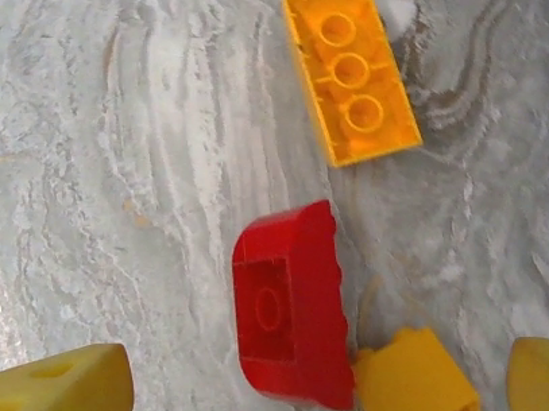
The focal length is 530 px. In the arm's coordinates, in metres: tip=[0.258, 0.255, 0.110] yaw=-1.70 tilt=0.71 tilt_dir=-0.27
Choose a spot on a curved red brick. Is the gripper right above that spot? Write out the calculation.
Curved red brick: at (290, 309)
Where the gripper would land: (295, 344)
Error right in the picture ≈ -0.001 m
Error up in the picture ≈ 0.009 m
Picture right, in the arm's axes = (cos(yaw), sin(yaw)) = (cos(-1.70), sin(-1.70)) = (-0.129, -0.992)
Picture up, in the arm's axes = (-sin(yaw), cos(yaw)) = (0.992, -0.129)
Move = error right * picture right + error up * picture up = -0.001 * (-0.129, -0.992) + 0.009 * (0.992, -0.129) = (0.009, 0.000) m
New position = tip + move = (0.258, 0.255) + (0.009, 0.000) = (0.267, 0.255) m
Length of the move = sqrt(0.009^2 + 0.000^2) = 0.009 m
Lined up (within 0.02 m)? 0.009 < 0.02, so yes
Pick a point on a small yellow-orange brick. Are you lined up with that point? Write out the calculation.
Small yellow-orange brick: at (417, 403)
Where the gripper would land: (295, 344)
Error right in the picture ≈ 0.038 m
Error up in the picture ≈ -0.019 m
Picture right, in the arm's axes = (cos(yaw), sin(yaw)) = (cos(-1.70), sin(-1.70)) = (-0.129, -0.992)
Picture up, in the arm's axes = (-sin(yaw), cos(yaw)) = (0.992, -0.129)
Move = error right * picture right + error up * picture up = 0.038 * (-0.129, -0.992) + (-0.019) * (0.992, -0.129) = (-0.024, -0.035) m
New position = tip + move = (0.258, 0.255) + (-0.024, -0.035) = (0.234, 0.220) m
Length of the move = sqrt((-0.024)^2 + (-0.035)^2) = 0.042 m
Lined up (within 0.02 m)? 0.042 >= 0.02, so no
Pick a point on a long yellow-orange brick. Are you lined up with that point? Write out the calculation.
Long yellow-orange brick: at (351, 70)
Where the gripper would land: (295, 344)
Error right in the picture ≈ 0.021 m
Error up in the picture ≈ 0.090 m
Picture right, in the arm's axes = (cos(yaw), sin(yaw)) = (cos(-1.70), sin(-1.70)) = (-0.129, -0.992)
Picture up, in the arm's axes = (-sin(yaw), cos(yaw)) = (0.992, -0.129)
Move = error right * picture right + error up * picture up = 0.021 * (-0.129, -0.992) + 0.090 * (0.992, -0.129) = (0.087, -0.032) m
New position = tip + move = (0.258, 0.255) + (0.087, -0.032) = (0.345, 0.223) m
Length of the move = sqrt(0.087^2 + (-0.032)^2) = 0.093 m
Lined up (within 0.02 m)? 0.093 >= 0.02, so no
